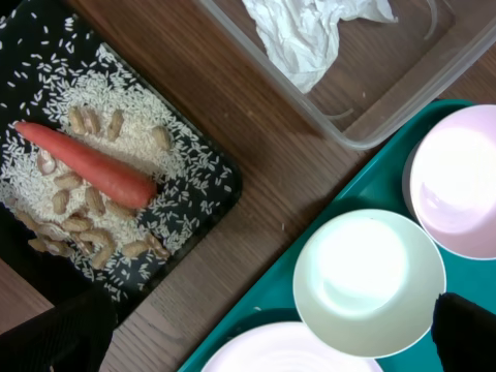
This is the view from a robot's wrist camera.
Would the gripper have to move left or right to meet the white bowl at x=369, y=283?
right
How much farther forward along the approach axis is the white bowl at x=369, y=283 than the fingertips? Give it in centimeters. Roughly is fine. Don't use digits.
sixteen centimetres
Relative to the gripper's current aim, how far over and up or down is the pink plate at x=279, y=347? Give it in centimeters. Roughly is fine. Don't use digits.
right: zero centimetres / down: nineteen centimetres
